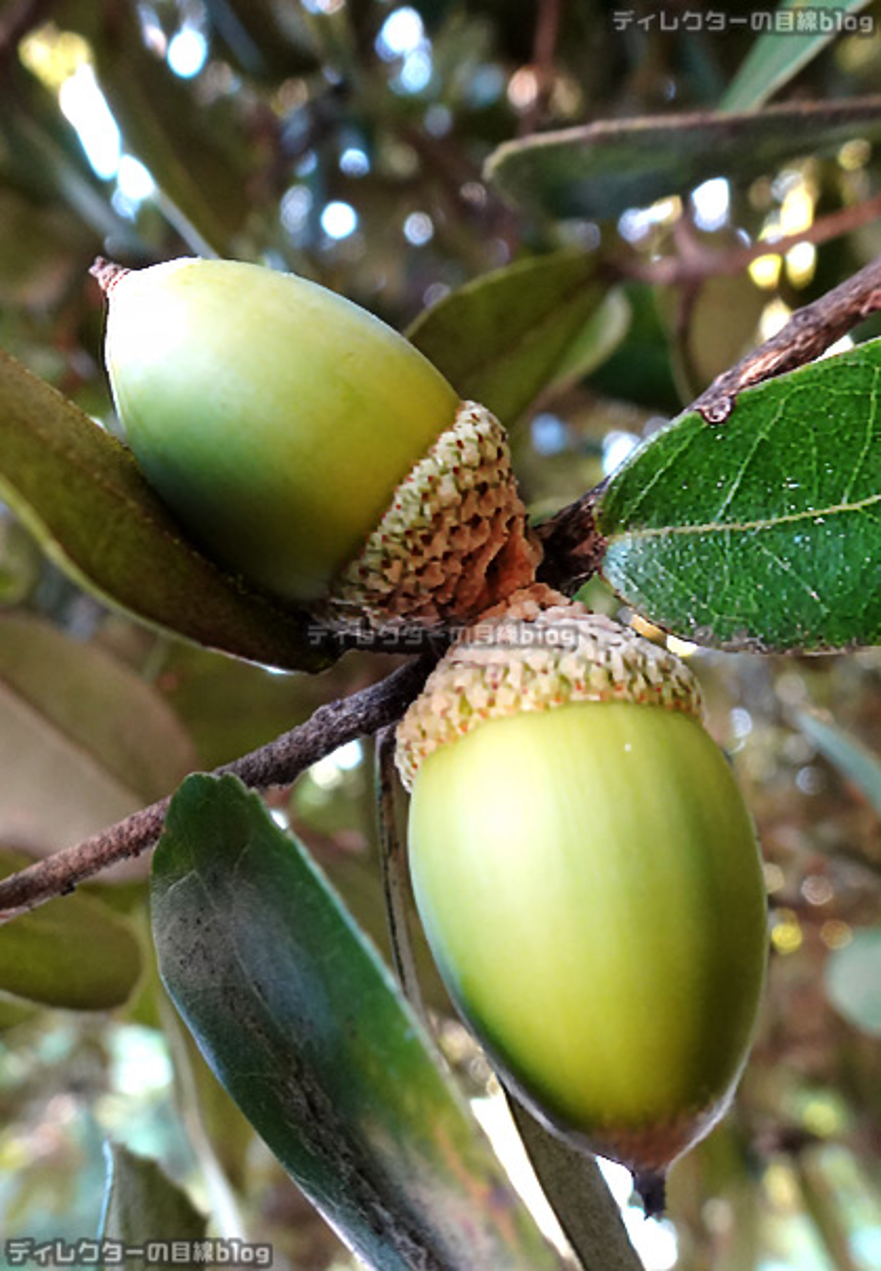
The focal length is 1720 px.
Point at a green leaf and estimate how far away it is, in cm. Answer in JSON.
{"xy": [523, 330], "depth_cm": 11.1}
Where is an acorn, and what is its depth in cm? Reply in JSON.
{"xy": [586, 879], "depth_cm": 6.8}
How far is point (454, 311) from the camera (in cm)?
10.4
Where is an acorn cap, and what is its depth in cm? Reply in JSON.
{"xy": [538, 674], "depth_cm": 7.4}
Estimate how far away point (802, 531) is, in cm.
7.5
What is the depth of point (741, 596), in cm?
7.6
